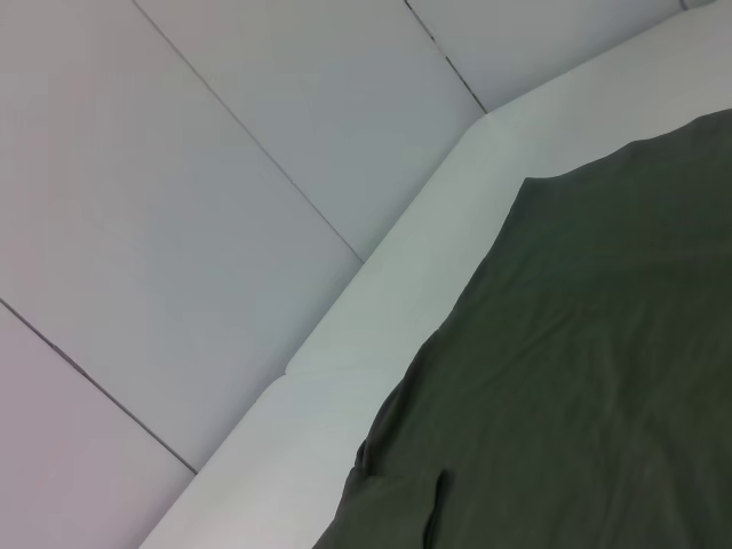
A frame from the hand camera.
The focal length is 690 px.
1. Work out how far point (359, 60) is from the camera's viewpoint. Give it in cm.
105.7
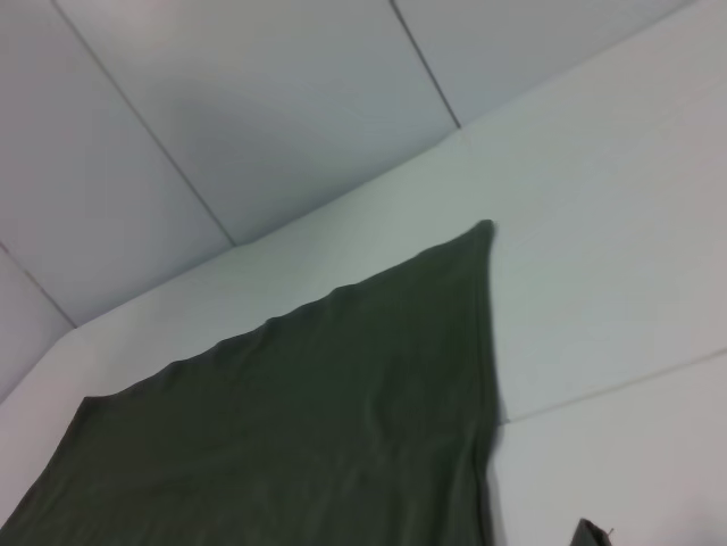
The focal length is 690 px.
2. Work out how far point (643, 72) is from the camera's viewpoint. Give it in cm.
74.3
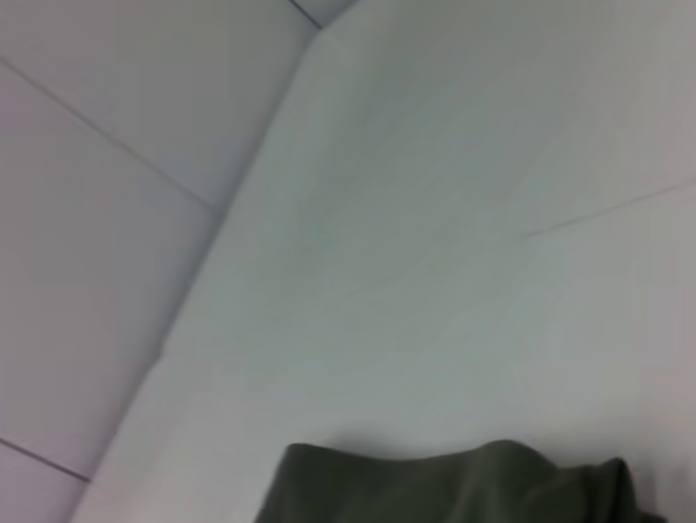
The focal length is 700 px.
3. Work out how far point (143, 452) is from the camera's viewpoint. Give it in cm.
72.9
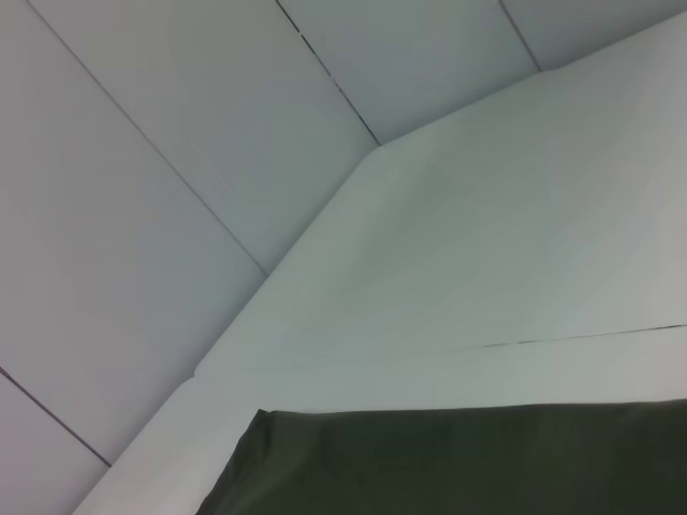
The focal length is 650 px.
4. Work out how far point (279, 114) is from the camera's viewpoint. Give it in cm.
114.1
